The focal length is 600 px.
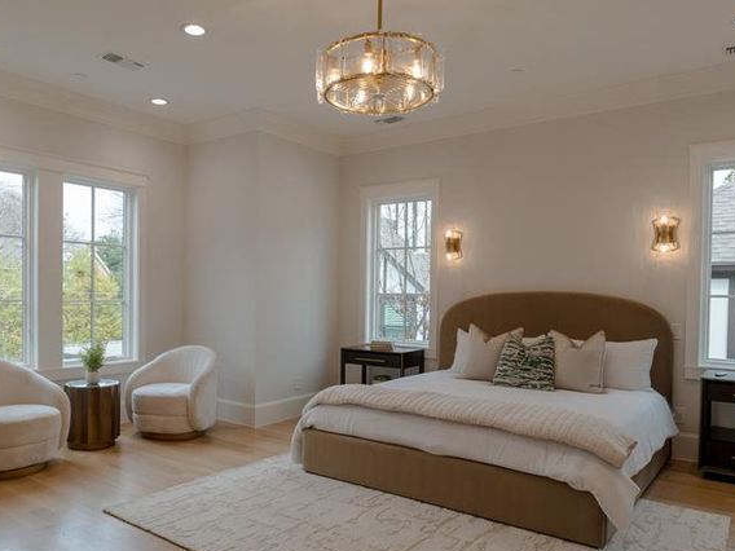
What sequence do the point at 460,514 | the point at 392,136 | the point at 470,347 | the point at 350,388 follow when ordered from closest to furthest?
1. the point at 460,514
2. the point at 350,388
3. the point at 470,347
4. the point at 392,136

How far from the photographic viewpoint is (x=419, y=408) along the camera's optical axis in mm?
3693

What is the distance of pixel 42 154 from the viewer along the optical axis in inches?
196

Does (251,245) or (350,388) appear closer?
(350,388)

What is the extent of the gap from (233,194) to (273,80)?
136 cm

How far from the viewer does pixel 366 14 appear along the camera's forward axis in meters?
3.83

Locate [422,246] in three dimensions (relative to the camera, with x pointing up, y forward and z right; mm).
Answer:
(296, 6341, 561)

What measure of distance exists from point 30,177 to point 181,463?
2.81m

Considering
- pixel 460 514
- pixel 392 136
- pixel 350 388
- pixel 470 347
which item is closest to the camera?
pixel 460 514

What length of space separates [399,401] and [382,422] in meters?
0.18

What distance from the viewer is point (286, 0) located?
11.8 feet

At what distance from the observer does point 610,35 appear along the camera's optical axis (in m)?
4.19

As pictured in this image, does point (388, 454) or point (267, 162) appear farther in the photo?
point (267, 162)

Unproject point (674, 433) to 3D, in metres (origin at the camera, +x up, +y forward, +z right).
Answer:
(-1.21, 4.65, 2.31)

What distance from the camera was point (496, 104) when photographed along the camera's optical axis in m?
5.65

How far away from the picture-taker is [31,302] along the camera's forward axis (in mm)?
4959

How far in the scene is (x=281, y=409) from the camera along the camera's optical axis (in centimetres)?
591

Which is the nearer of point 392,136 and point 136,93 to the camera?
point 136,93

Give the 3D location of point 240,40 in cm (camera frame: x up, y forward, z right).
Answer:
(162, 415, -89)

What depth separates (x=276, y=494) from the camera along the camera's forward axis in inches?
147

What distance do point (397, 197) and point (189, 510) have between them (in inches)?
158

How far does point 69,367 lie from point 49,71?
2524 mm

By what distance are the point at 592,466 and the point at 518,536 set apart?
0.54m
